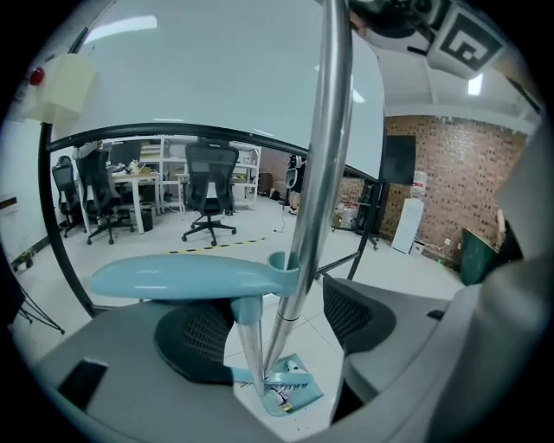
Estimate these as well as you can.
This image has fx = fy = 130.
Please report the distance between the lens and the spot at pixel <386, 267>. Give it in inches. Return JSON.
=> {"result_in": 46.5}
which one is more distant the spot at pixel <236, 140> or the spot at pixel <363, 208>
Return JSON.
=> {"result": "spot at pixel <363, 208>"}
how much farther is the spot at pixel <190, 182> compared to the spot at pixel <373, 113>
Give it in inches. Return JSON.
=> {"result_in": 26.3}
